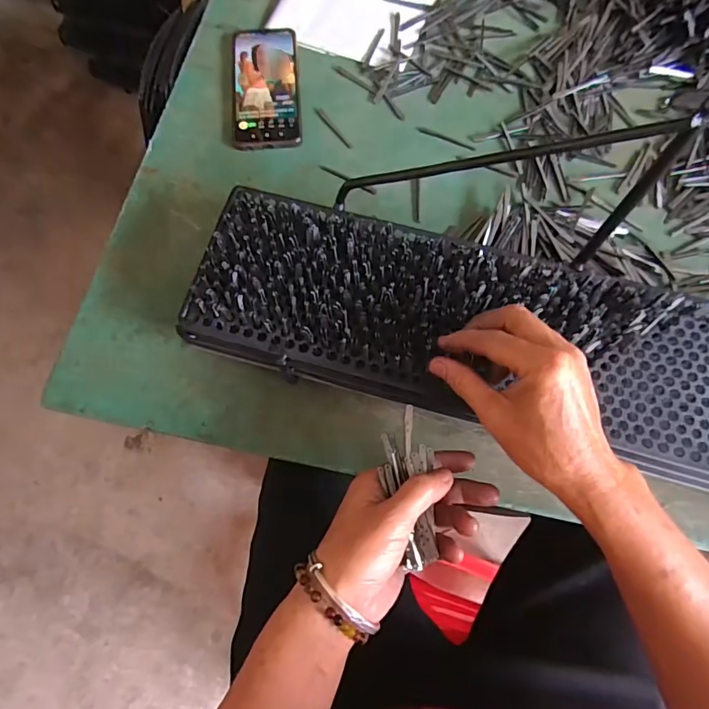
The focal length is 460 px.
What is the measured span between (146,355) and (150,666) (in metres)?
0.774

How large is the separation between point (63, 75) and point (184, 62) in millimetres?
1023

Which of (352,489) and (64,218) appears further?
(64,218)

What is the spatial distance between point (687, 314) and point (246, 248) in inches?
14.31

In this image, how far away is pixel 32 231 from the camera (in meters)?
1.145

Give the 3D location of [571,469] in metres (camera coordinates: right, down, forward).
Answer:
(0.125, 0.066, 0.267)

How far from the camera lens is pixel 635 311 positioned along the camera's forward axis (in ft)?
1.188

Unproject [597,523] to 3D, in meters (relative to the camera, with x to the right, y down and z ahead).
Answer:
(0.139, 0.097, 0.264)

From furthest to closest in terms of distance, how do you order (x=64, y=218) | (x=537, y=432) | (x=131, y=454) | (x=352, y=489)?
(x=64, y=218) → (x=131, y=454) → (x=352, y=489) → (x=537, y=432)

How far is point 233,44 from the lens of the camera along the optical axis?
547 mm

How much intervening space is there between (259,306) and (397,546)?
20.7cm

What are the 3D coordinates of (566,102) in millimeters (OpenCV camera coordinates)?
(243, -288, 529)

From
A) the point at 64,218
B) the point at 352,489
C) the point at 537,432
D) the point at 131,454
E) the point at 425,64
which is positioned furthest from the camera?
the point at 64,218

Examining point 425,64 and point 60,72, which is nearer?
point 425,64

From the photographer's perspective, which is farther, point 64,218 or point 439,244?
point 64,218

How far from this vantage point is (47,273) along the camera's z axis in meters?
1.157

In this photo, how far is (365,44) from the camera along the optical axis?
561mm

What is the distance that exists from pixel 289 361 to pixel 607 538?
0.797 ft

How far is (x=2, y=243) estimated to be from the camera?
3.631 ft

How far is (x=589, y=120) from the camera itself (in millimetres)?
525

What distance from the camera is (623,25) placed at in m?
0.553

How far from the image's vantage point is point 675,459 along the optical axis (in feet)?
1.130

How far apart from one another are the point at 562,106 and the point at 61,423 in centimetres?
109.9
